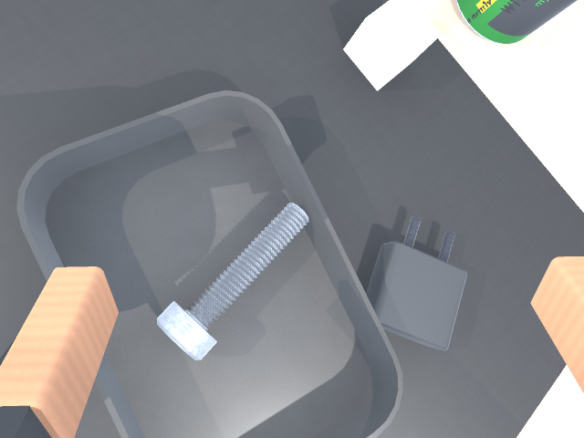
Q1. How far into the scene is the tray at 172,245, counting from the camera? (in inches) Roughly is fine. Reply in plain English.
A1. I'd estimate 7 inches.

Q2. Need depth of the bolt at 230,284 from the camera. (in inches) Roughly is fine. Reply in plain English.
A2. 7 inches or so.

Q3. Which is the closer of the two, the plug at 417,290 or point 529,127? Reply in plain English.
A3. The plug at 417,290 is closest.

Q4. How far from the camera would you say the block at 391,40 is? (in inches) Roughly is fine. Reply in plain English.
A4. About 8 inches from the camera.

Q5. Which is closest to the camera between point 330,63 and point 138,416? Reply in plain English.
A5. The closer one is point 138,416.

Q6. Find the distance between point 210,111 and the camera. (in inches) Roughly is fine. Reply in plain English.
A6. I'd say 7 inches.

